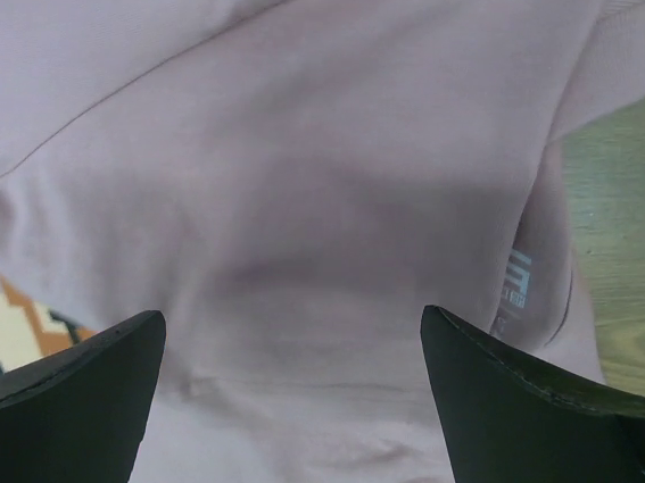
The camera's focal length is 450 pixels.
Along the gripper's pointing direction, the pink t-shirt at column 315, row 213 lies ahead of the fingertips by 35 mm.
